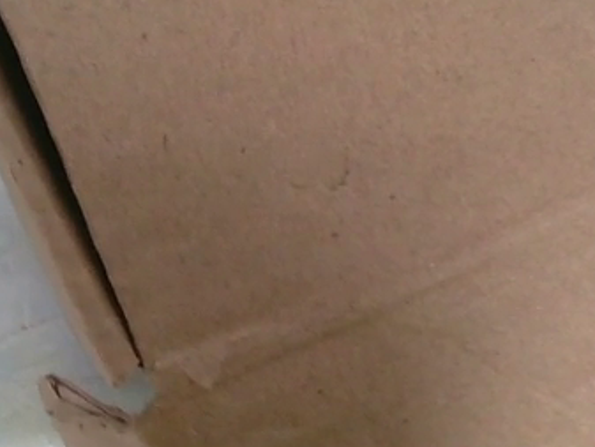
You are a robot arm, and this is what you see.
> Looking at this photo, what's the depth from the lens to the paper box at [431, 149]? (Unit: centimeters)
roughly 9.8 centimeters
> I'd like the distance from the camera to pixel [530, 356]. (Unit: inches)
roughly 4.1 inches
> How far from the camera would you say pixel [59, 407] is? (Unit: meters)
roughly 0.120 meters
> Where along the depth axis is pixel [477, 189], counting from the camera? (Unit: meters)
roughly 0.100 meters
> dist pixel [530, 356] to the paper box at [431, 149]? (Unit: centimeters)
roughly 3.5 centimeters
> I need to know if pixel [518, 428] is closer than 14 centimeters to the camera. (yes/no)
yes
